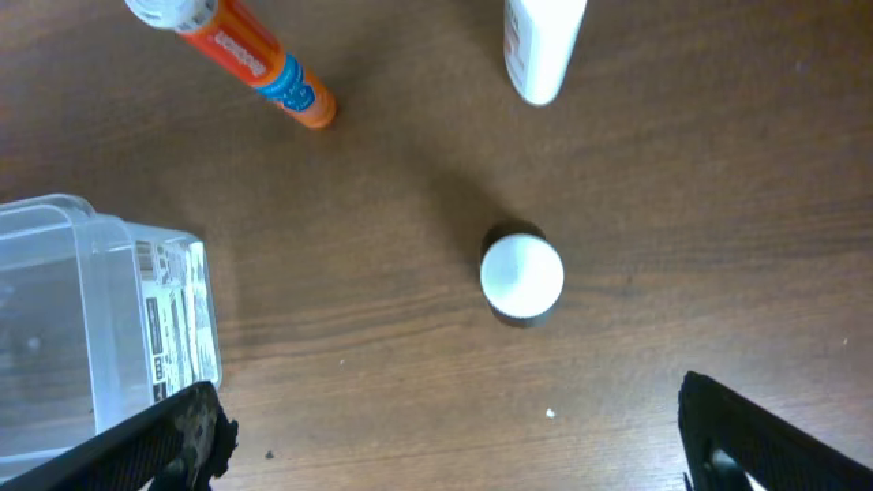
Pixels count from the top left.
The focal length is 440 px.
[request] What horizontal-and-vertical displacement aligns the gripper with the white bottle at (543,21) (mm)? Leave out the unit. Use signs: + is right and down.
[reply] [+45, -79]
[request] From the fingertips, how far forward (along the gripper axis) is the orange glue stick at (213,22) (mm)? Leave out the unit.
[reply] 120
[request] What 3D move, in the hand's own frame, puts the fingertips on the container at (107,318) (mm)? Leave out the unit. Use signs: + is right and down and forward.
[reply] [-153, +46, +99]
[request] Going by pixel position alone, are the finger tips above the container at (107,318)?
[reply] no
